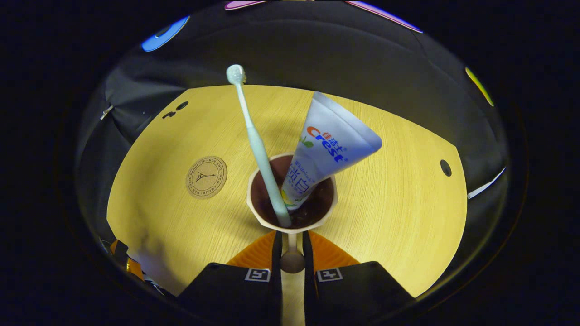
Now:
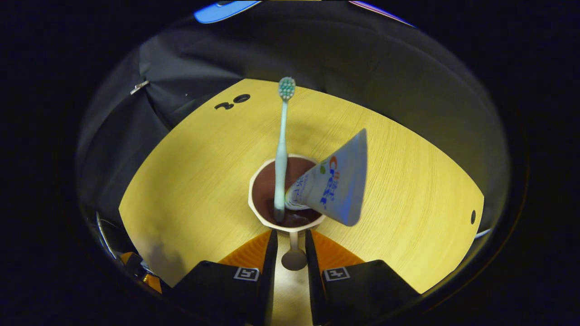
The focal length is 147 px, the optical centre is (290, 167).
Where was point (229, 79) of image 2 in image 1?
[175, 92]
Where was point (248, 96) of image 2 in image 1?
[187, 102]
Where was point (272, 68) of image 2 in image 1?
[204, 76]
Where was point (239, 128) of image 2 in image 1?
[176, 129]
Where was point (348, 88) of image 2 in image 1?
[257, 74]
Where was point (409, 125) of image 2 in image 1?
[324, 90]
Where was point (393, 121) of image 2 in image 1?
[307, 91]
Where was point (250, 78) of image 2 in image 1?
[191, 88]
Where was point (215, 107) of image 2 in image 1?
[162, 118]
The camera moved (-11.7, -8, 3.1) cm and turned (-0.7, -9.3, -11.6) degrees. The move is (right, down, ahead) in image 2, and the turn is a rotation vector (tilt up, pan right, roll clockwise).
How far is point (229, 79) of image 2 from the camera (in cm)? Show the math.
Match in image 1: (175, 92)
Lens distortion: too large to triangulate
Depth ≈ 47.0 cm
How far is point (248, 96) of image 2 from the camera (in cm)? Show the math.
Match in image 1: (187, 102)
Lens distortion: too large to triangulate
Depth ≈ 39.8 cm
